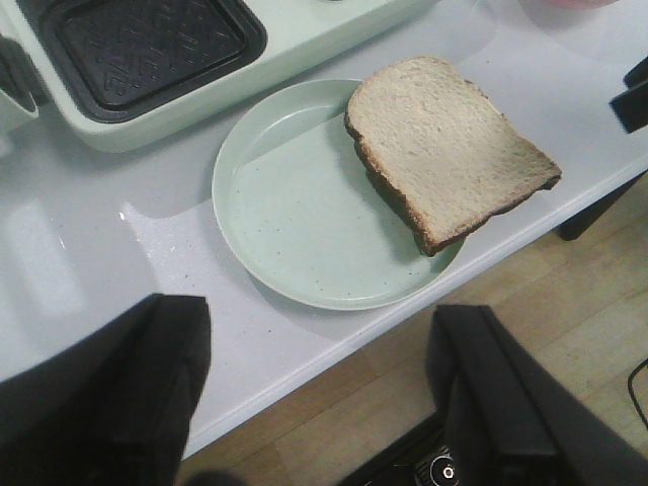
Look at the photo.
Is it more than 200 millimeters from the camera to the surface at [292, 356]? Yep
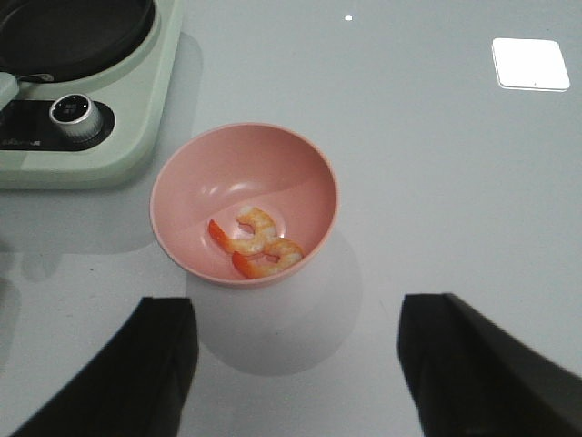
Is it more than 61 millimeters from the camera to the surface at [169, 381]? Yep
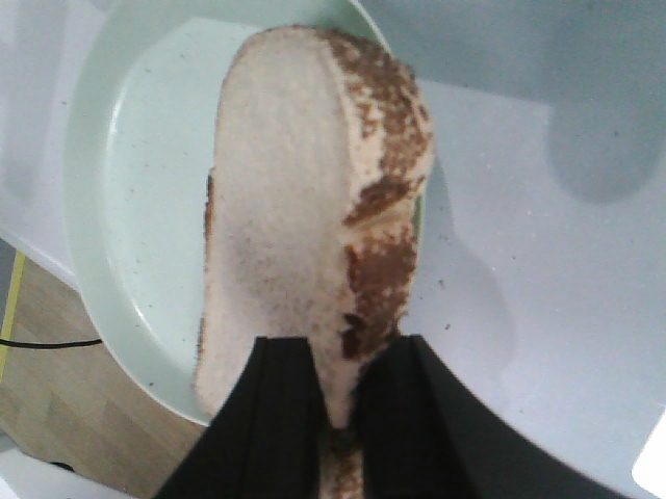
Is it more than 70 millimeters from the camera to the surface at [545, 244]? Yep
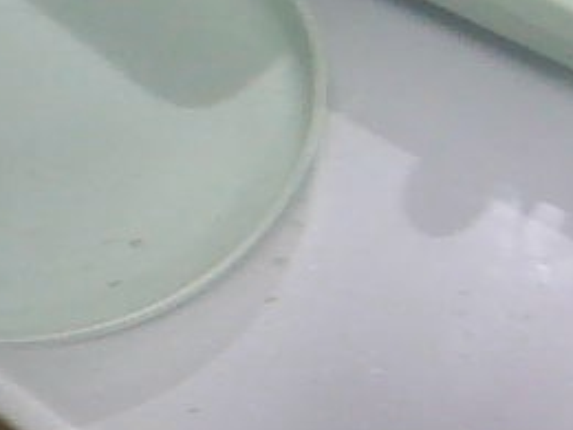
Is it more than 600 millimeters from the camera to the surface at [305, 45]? Nope
